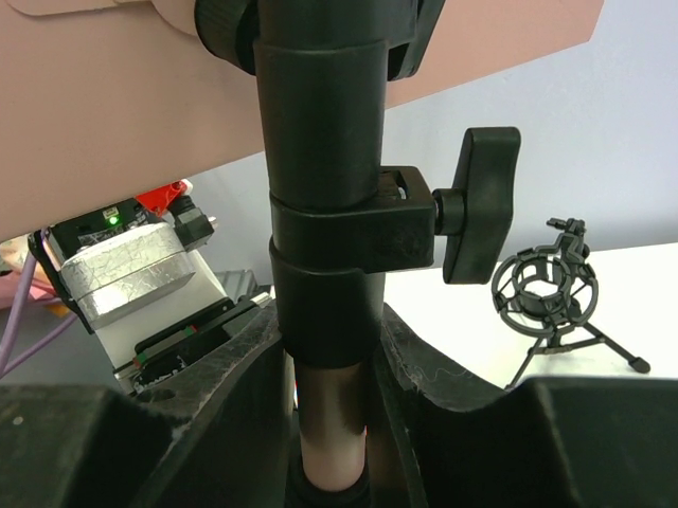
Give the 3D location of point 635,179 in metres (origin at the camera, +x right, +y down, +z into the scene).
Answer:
(0.460, -0.116, 0.710)

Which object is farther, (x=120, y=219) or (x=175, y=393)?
(x=120, y=219)

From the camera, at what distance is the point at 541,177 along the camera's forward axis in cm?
71.0

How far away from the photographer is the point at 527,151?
686 millimetres

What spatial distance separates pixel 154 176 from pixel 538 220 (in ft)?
2.424

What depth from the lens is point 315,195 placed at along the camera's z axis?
0.084m

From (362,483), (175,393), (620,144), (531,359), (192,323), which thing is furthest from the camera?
(620,144)

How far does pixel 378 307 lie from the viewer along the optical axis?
0.103 meters

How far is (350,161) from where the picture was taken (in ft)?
0.267

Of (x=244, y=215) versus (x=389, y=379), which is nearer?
(x=389, y=379)

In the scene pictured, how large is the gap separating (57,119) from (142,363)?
0.129 meters

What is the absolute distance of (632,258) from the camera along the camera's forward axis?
0.714m

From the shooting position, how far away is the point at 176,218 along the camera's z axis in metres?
0.189

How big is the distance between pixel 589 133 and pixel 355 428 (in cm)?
69.3

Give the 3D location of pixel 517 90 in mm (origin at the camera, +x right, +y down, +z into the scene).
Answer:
(247, -226, 634)

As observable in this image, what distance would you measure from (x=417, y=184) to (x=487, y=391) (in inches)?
1.66

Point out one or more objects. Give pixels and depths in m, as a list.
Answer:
- clamp knob (478, 200): 0.093 m
- black clamp collar (324, 238): 0.088 m

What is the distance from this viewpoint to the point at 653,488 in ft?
0.096
